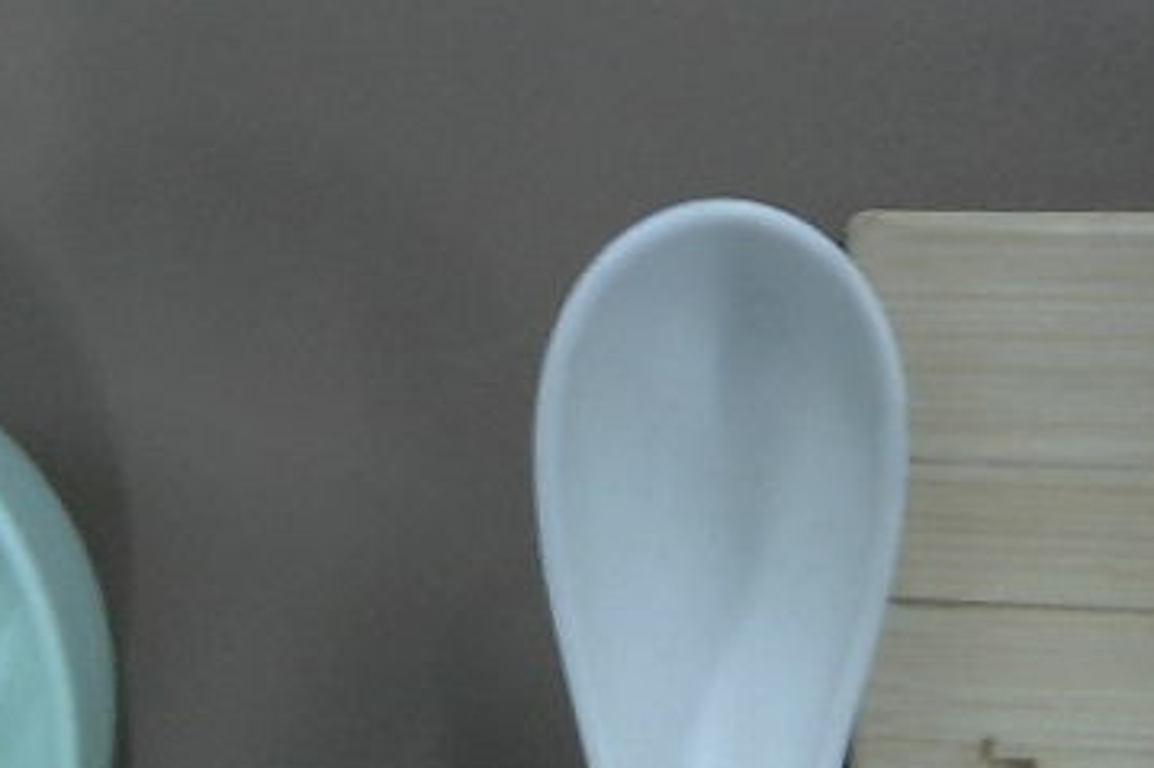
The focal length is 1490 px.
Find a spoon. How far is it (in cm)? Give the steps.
Position in the image: (721, 384)
Endpoints: (548, 584), (888, 584)
Span in the image = 888 - 548 = 340 px
True span ≈ 3.9 cm
Depth = focal length * true span / span in the image = 1490 * 3.9 / 340 = 17.1 cm
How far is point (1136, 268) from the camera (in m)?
0.246
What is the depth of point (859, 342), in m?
0.178
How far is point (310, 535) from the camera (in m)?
0.271
